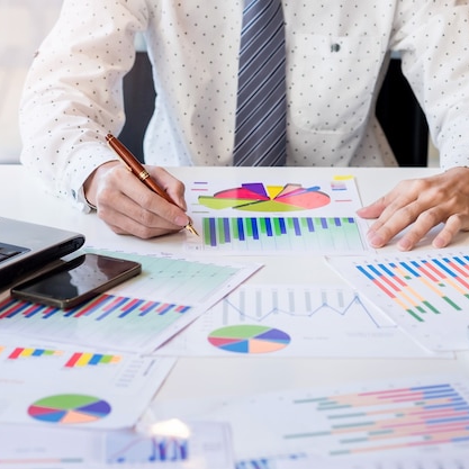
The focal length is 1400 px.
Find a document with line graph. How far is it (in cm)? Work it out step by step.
Location: (295, 325)
Edges: (158, 350), (452, 357)
Size in the image = √((452 - 158)² + (357 - 350)²) = 294 px
Physical size ≈ 24.5 cm
Distance = focal length · physical size / size in the image = 1400 · 24.5 / 294 = 116.7 cm
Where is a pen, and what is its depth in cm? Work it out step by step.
Location: (142, 173)
Edges: (107, 134), (198, 235)
Size in the image = √((198 - 107)² + (235 - 134)²) = 136 px
Physical size ≈ 13.9 cm
Distance = focal length · physical size / size in the image = 1400 · 13.9 / 136 = 143.1 cm
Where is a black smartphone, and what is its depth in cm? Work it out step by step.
Location: (75, 280)
Edges: (11, 296), (140, 264)
Size in the image = √((140 - 11)² + (296 - 264)²) = 133 px
Physical size ≈ 11.6 cm
Distance = focal length · physical size / size in the image = 1400 · 11.6 / 133 = 122.1 cm
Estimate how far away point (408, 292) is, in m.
1.23
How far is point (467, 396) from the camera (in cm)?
105.3
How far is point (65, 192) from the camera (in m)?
1.48
